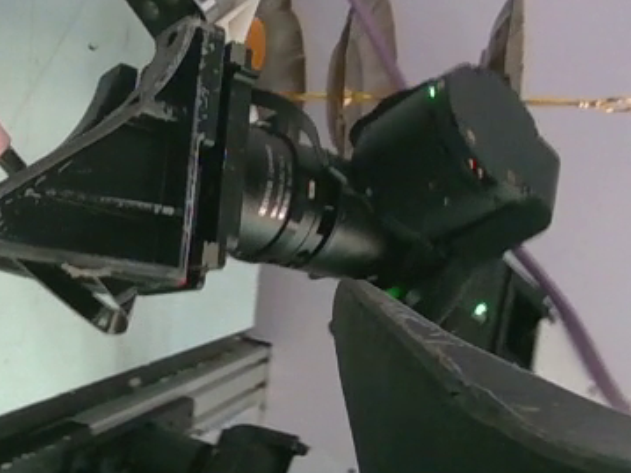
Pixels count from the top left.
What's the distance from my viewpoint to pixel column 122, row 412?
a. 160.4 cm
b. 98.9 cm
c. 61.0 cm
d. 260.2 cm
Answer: c.
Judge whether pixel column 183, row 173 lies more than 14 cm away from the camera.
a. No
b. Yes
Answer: b.
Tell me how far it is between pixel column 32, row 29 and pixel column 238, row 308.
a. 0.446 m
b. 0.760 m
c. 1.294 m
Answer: a.
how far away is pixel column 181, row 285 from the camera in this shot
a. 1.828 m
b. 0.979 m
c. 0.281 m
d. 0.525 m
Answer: c.
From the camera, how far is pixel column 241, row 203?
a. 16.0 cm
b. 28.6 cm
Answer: b.
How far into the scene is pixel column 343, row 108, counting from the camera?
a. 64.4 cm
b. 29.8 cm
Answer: a.
